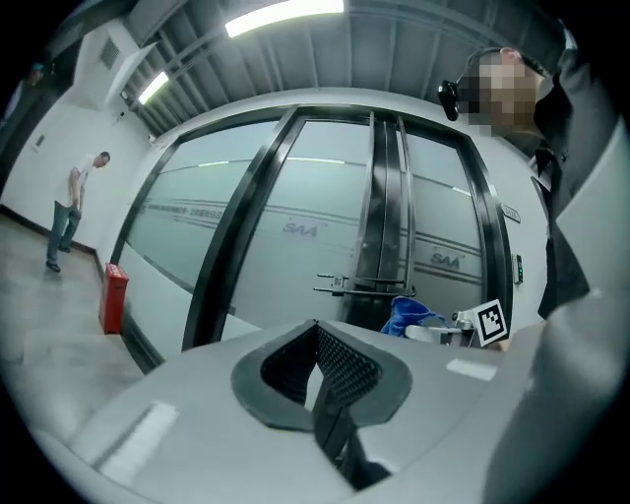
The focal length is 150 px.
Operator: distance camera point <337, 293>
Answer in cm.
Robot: 57.5 cm
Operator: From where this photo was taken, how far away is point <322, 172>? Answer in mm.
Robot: 916 mm
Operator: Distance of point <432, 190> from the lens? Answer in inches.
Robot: 31.3 in
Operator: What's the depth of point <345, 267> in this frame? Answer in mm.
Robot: 726 mm
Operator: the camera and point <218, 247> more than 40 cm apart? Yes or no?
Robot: Yes
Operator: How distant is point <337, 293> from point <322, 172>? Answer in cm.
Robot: 77.1 cm
